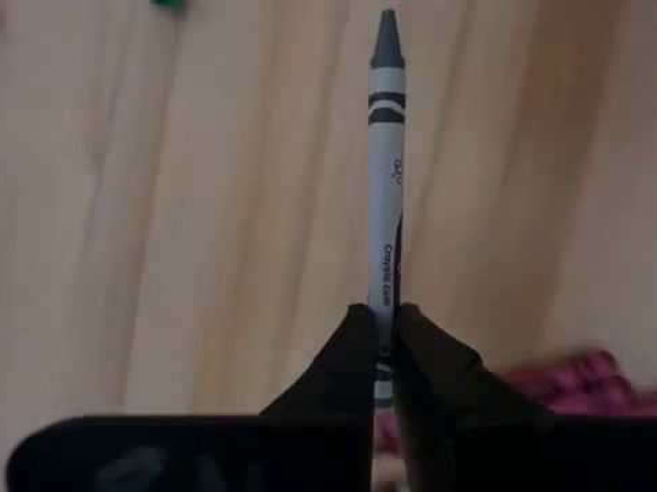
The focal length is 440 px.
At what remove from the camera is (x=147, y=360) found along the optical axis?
159mm

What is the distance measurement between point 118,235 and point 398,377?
11.5 cm

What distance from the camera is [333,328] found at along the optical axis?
152 mm

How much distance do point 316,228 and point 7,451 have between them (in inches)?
5.59

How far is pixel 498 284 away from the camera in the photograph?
0.476 feet

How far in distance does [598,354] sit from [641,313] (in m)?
0.020

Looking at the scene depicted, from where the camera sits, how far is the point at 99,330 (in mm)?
161

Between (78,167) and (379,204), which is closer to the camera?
(379,204)

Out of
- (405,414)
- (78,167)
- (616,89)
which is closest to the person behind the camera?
(405,414)

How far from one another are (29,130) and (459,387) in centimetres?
16.7

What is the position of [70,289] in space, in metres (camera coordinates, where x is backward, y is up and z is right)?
(-0.161, -0.015, -0.091)

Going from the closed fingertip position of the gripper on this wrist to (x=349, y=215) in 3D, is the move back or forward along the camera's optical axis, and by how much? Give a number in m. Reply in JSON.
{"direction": "forward", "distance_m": 0.040}

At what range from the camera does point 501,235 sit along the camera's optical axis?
14.4 cm

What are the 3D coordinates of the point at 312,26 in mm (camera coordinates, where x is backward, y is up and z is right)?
(-146, 72, -5)

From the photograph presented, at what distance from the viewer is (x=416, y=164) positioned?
0.145 metres

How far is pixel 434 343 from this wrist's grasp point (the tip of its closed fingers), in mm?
29

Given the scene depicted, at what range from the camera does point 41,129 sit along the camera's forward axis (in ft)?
0.518

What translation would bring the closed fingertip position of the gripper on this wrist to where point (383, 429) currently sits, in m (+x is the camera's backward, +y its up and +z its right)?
(-0.042, -0.043, 0.004)

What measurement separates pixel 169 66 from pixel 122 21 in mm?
22

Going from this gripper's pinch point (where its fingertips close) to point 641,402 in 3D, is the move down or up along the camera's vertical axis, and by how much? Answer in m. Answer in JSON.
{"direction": "down", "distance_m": 0.032}

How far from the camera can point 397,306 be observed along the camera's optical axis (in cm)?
9.9

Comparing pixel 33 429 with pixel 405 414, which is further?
pixel 33 429

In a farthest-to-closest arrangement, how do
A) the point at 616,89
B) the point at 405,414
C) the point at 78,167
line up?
1. the point at 78,167
2. the point at 616,89
3. the point at 405,414

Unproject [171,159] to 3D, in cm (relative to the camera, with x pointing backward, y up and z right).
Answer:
(-15.4, 3.0, -5.3)

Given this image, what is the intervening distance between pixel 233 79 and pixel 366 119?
4.6cm

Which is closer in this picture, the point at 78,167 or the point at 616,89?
the point at 616,89

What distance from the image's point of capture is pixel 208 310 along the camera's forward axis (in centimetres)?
15.6
